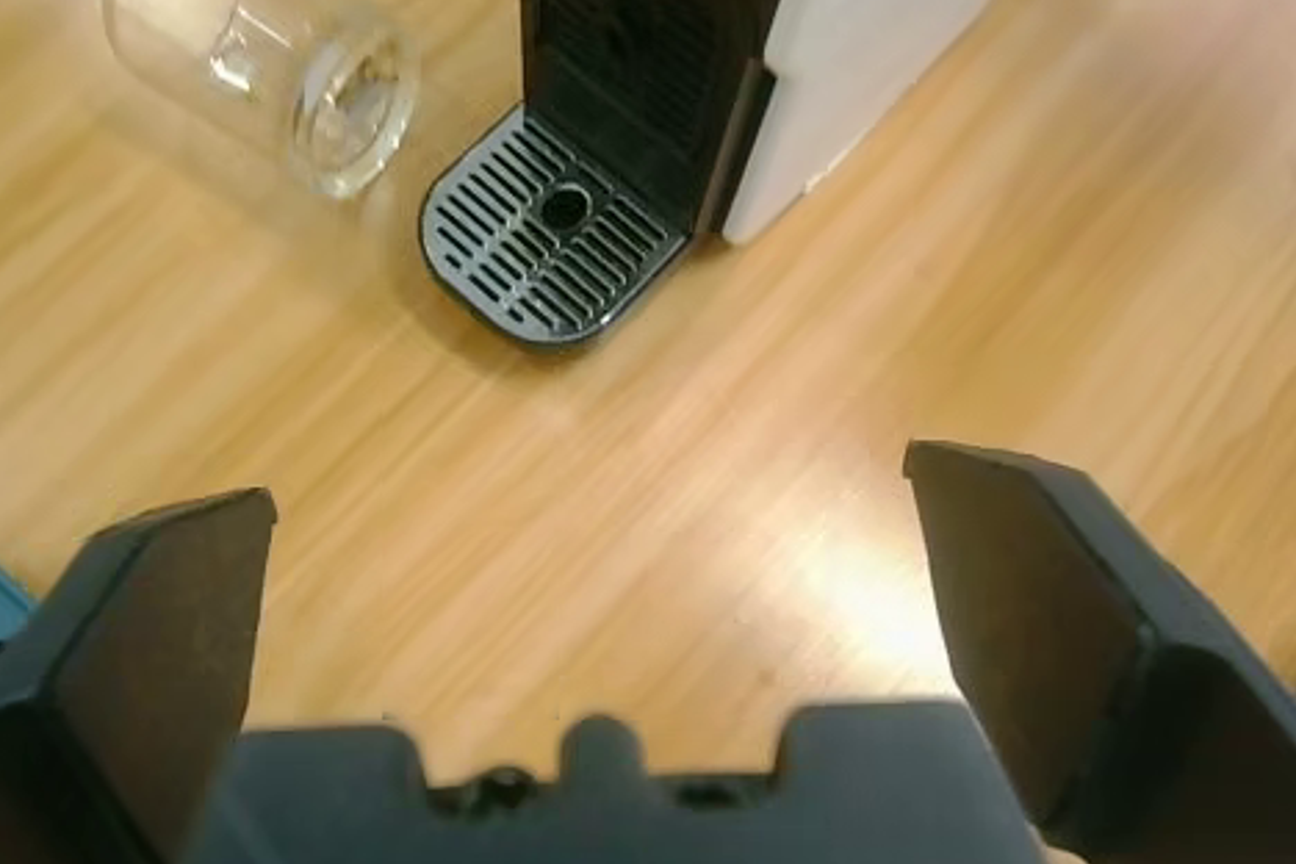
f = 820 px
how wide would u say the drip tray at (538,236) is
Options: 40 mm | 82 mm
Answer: 82 mm
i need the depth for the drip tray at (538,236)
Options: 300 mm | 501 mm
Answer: 300 mm
